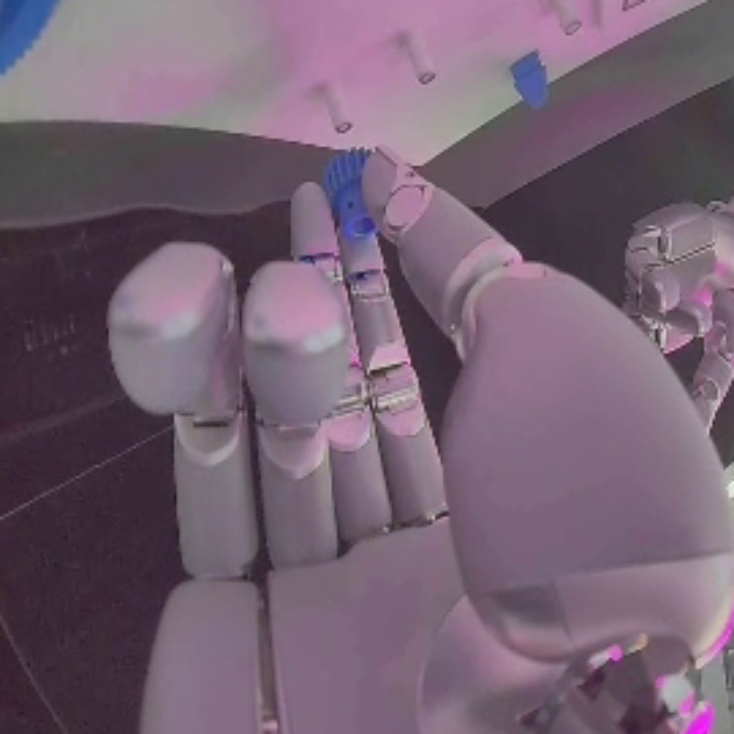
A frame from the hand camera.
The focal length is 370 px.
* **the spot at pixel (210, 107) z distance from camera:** 12.9 centimetres
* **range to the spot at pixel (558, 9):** 12.3 centimetres
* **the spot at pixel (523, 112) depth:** 26.3 centimetres
